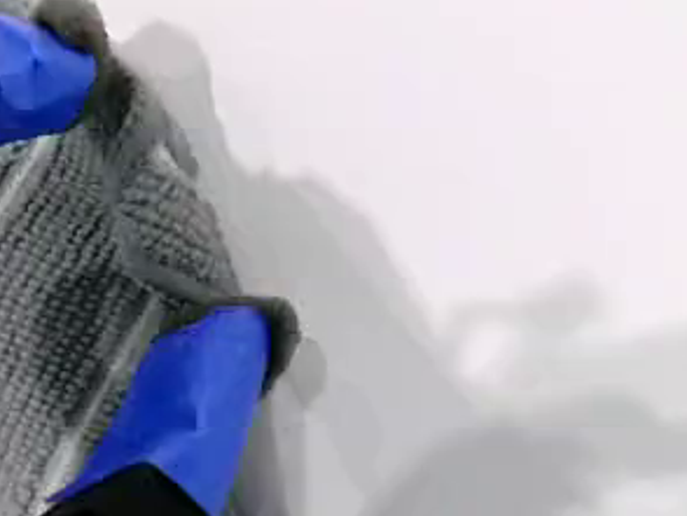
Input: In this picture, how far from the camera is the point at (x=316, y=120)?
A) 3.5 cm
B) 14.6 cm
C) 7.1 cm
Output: B
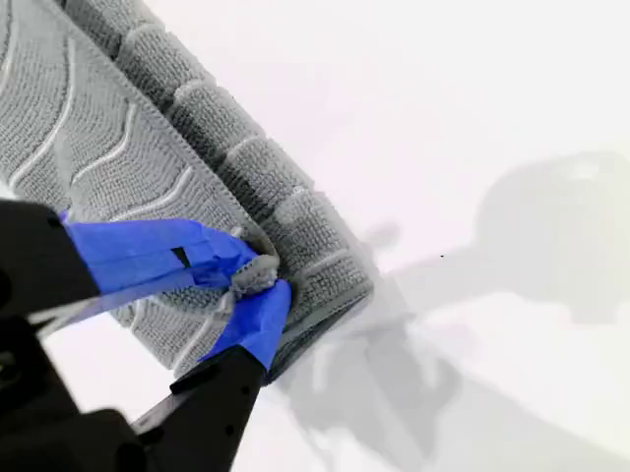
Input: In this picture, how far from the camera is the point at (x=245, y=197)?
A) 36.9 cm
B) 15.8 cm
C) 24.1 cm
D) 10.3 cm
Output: B
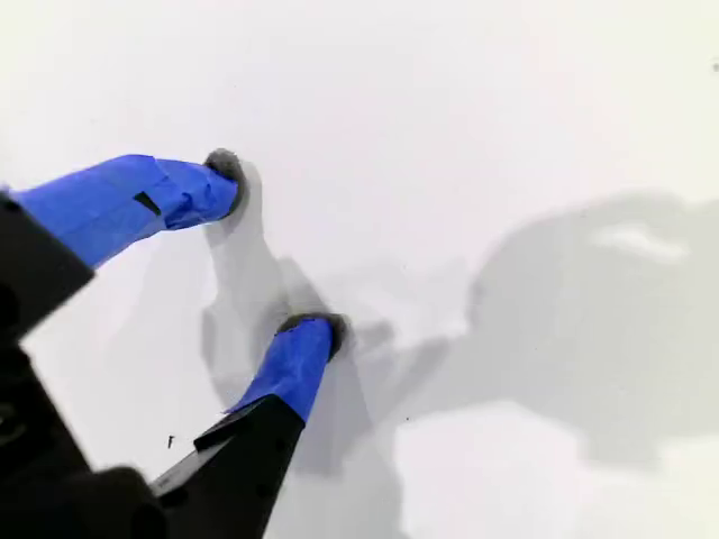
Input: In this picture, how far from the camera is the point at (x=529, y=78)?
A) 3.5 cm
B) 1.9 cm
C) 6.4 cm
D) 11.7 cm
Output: D
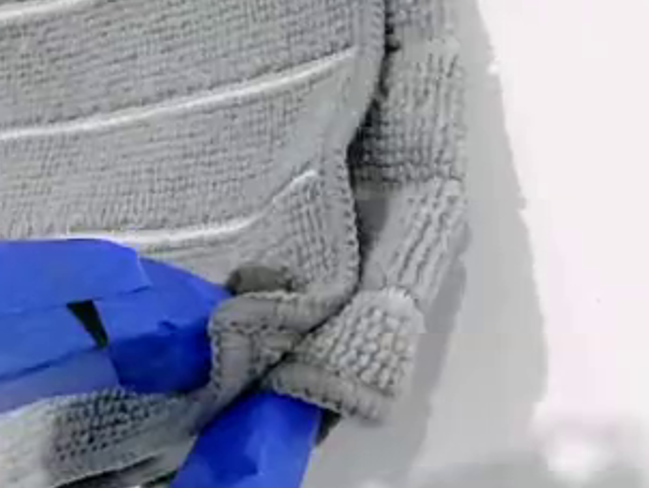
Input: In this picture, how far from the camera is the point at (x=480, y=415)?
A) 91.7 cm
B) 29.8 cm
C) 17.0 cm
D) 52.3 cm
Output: C
